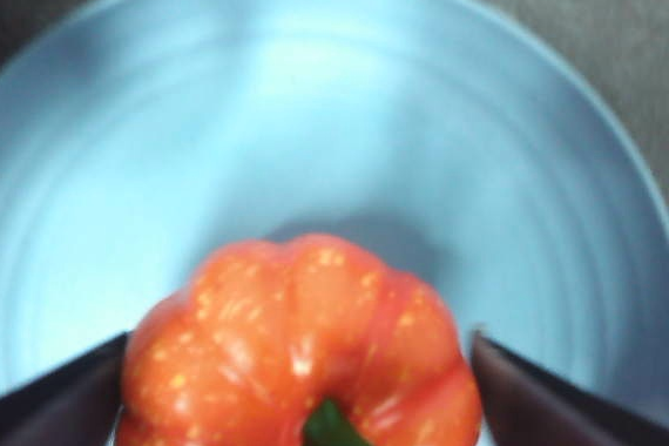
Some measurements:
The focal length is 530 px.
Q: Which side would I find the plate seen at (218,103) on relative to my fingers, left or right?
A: left
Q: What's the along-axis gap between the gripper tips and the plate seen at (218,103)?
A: 4.8 centimeters
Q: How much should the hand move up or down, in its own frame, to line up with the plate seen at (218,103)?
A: up: 5.4 centimeters
